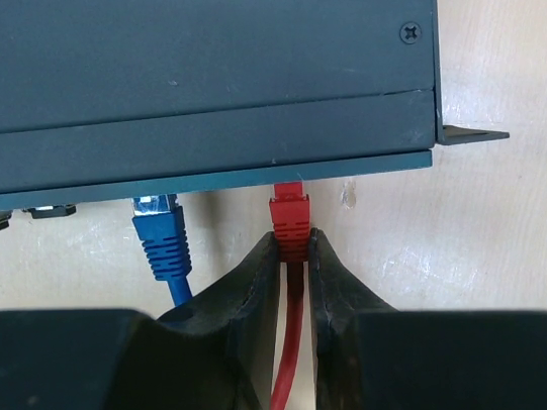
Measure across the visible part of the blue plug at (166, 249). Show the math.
True size ≈ 1.3 cm
Edges: (146, 253), (187, 246)
Size in the image = √((187 - 146)² + (253 - 246)²) = 42 px
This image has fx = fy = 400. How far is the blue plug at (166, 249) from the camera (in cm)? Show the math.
Depth = focal length · true size / size in the image = 400 · 1.3 / 42 = 12.4 cm
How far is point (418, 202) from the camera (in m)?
0.156
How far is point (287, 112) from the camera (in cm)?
10.6
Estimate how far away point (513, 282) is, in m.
0.165
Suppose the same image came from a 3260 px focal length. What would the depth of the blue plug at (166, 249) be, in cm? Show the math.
Depth = focal length · true size / size in the image = 3260 · 1.3 / 42 = 100.9 cm
